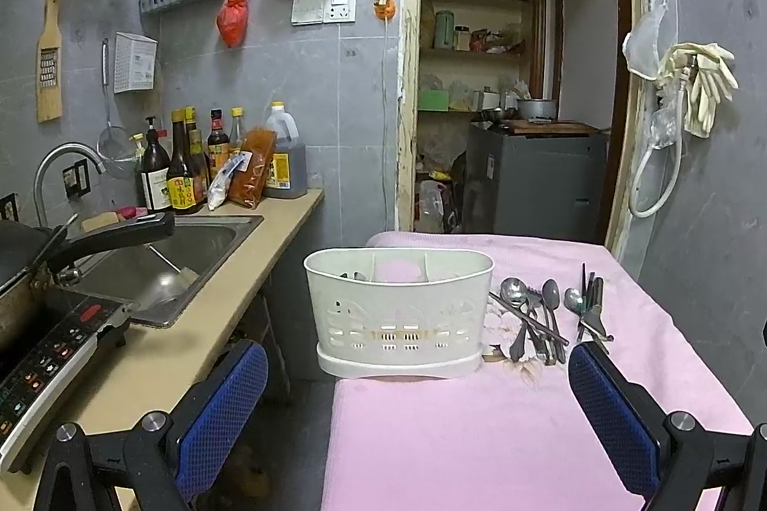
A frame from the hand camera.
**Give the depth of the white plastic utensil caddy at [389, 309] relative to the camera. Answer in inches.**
About 13 inches

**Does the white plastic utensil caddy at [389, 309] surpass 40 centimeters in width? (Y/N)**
N

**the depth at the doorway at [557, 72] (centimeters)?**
About 182 centimeters

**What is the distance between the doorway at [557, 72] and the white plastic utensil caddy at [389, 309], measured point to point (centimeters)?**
About 198 centimeters

